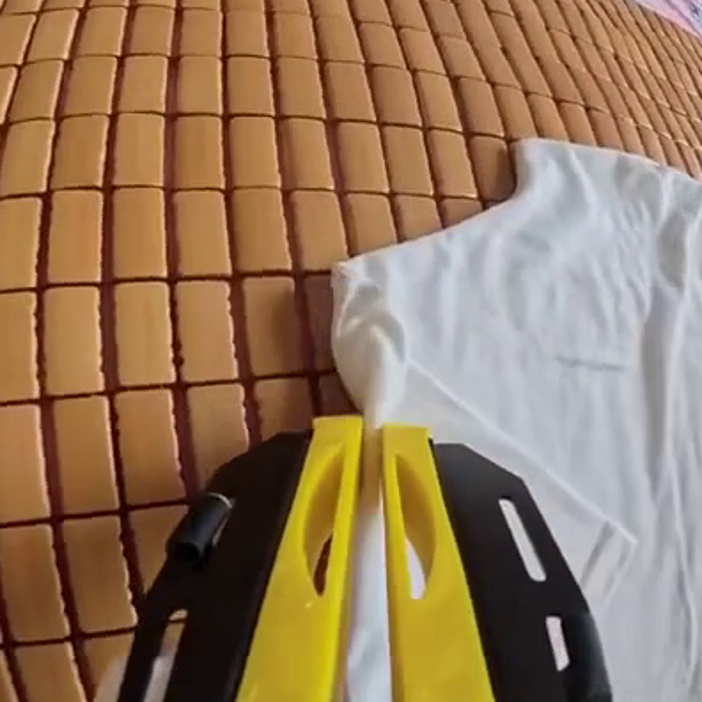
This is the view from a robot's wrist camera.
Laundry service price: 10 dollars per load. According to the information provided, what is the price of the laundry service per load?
The laundry service costs 10 dollars per load.

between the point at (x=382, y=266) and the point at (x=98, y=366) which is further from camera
point at (x=382, y=266)

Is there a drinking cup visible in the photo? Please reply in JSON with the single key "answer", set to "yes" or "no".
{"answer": "no"}

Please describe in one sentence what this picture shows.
A yellow and black gripper is holding part of a white garment that lies on a mat of brown rectangular tiles.

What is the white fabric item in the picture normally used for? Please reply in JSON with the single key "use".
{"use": "being worn as clothing on the upper body"}

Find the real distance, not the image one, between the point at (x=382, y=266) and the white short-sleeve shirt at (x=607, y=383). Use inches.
5.3

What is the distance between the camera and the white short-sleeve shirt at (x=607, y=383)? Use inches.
9.6

